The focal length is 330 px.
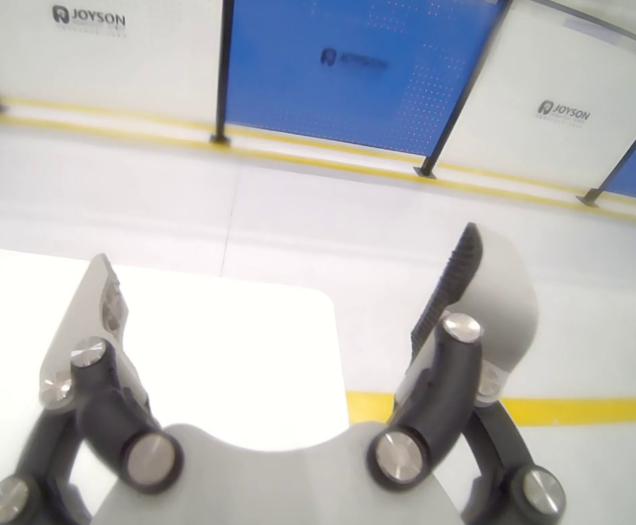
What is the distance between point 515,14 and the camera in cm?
171.7

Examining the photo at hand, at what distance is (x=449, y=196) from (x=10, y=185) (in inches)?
94.59

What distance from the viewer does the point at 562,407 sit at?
1234mm

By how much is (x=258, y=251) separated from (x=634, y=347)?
5.842ft

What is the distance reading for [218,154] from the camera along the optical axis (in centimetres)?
185.6

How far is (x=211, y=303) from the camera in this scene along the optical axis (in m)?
0.436

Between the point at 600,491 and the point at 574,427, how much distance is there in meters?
0.196

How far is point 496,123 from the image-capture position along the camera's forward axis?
216.8 centimetres

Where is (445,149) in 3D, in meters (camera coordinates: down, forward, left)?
(-0.781, 2.274, -0.871)

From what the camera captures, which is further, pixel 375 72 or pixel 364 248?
pixel 375 72

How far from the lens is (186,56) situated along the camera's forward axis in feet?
5.500

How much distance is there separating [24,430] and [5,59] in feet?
7.844

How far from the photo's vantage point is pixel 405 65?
1.846m

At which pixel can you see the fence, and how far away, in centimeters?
(360, 69), 183.4 centimeters

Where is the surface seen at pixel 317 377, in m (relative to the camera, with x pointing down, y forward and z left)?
(0.137, 0.405, 0.003)

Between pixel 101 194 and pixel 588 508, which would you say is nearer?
pixel 588 508

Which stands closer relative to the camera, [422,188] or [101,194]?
[101,194]

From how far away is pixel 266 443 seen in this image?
0.340 metres
